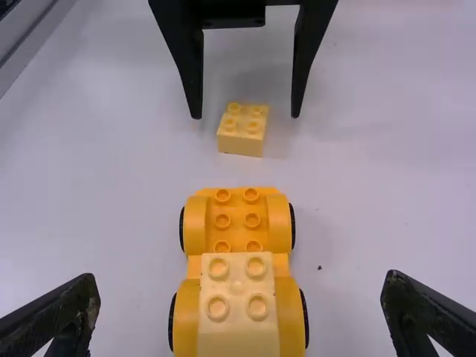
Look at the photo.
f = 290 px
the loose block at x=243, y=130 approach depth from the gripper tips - 12.3 centimeters
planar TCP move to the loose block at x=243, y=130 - Right: 0.2 centimeters and up: 1.8 centimeters
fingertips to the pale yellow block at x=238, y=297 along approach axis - 1.5 centimeters
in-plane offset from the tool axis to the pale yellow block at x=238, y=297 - Left: 0.1 centimeters and down: 2.1 centimeters
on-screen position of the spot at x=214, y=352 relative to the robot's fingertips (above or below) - Below
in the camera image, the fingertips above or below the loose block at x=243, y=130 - Below
